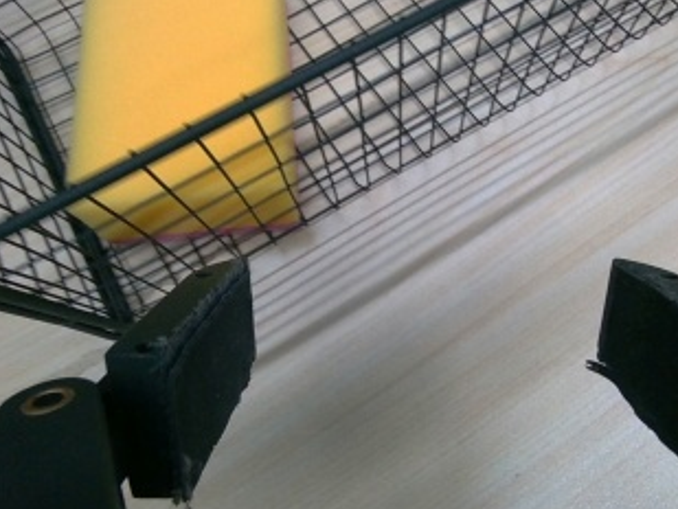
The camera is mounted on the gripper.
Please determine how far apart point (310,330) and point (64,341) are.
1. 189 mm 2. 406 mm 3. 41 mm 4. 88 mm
4
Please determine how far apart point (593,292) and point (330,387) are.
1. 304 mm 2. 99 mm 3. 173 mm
2
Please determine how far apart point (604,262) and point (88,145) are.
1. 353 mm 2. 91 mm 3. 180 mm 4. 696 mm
3
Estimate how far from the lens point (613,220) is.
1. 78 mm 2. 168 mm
2
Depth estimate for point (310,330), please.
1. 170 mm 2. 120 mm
1
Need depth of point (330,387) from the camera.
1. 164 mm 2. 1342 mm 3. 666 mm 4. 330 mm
1
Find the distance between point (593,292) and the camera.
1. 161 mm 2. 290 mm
1
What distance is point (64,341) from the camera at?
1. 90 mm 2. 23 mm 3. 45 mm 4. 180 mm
4
